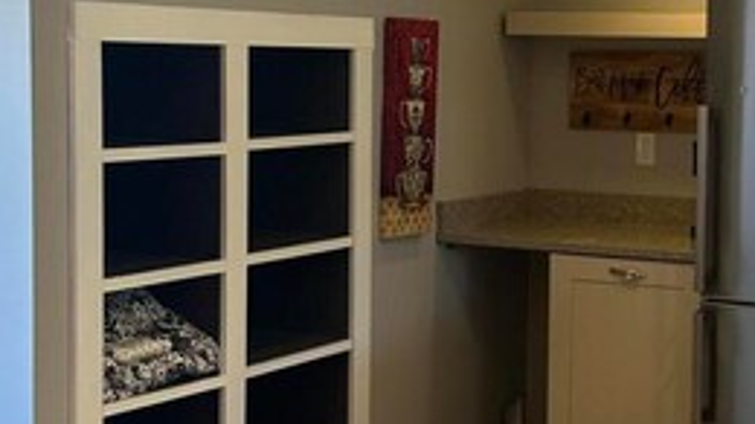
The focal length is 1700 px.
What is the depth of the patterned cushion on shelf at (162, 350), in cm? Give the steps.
Edges: (151, 288), (151, 396)
True size ≈ 26.2 cm
Apparent size = 396 - 288 = 108 px
Distance = focal length * true size / apparent size = 1700 * 26.2 / 108 = 412.4 cm
